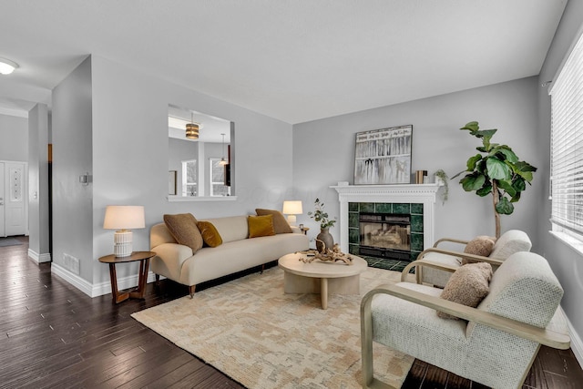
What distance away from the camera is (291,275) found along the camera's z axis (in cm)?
326

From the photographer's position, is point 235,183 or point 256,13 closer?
point 256,13

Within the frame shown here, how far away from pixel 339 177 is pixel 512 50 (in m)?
3.20

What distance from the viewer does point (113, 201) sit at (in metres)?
3.35

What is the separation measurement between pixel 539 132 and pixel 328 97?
2.88 m

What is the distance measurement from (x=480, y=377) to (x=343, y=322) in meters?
1.26

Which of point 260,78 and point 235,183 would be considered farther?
point 235,183

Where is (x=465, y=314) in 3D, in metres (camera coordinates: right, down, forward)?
(0.85, 0.59, 1.38)

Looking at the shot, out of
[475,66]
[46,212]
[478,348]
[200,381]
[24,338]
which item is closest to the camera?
[478,348]

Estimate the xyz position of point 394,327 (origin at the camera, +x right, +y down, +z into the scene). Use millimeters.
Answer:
(597, 768, 1630)

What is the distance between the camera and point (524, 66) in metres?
3.51

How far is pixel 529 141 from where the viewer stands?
12.5 ft

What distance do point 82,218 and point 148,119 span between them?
146cm

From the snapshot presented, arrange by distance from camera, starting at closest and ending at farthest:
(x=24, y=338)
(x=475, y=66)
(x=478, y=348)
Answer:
(x=478, y=348) < (x=24, y=338) < (x=475, y=66)

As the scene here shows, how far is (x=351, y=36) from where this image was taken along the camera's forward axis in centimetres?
285

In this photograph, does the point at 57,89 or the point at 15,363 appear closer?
the point at 15,363

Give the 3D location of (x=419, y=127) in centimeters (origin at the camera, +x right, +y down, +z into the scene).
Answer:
(213, -111, 470)

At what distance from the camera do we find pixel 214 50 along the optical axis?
311 centimetres

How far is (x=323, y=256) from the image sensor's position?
10.6 ft

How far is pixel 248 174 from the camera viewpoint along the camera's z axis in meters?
5.24

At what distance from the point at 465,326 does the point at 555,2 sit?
107 inches

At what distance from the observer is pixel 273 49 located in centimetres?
309

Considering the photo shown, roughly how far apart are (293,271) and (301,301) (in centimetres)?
40
